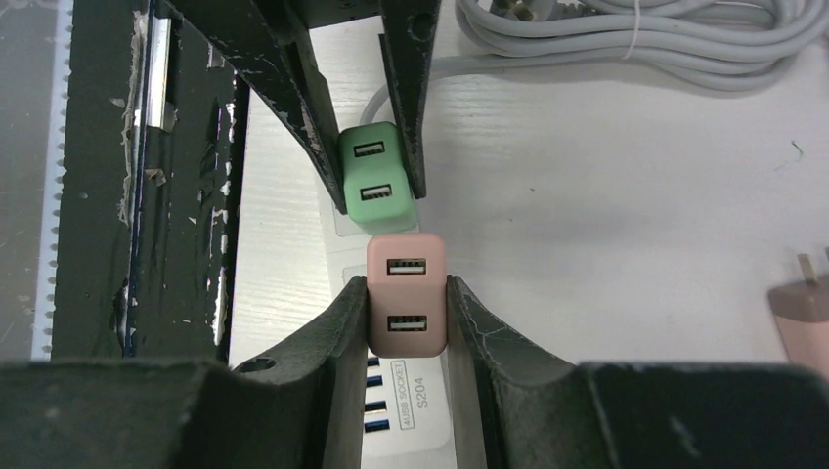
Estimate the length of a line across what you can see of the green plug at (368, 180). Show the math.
Physical size: about 2.5 cm
Endpoints: (344, 186), (405, 173)
Size in pixels = sqrt((405 - 344)^2 + (186 - 173)^2) = 62 px
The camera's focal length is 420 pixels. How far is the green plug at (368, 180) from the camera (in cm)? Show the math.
Depth = focal length * physical size / size in pixels = 420 * 2.5 / 62 = 16.9 cm
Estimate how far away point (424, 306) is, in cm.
13.4
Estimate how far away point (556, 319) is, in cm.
23.2
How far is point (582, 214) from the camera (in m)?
0.232
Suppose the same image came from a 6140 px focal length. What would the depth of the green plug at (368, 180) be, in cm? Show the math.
Depth = focal length * physical size / size in pixels = 6140 * 2.5 / 62 = 247.6 cm
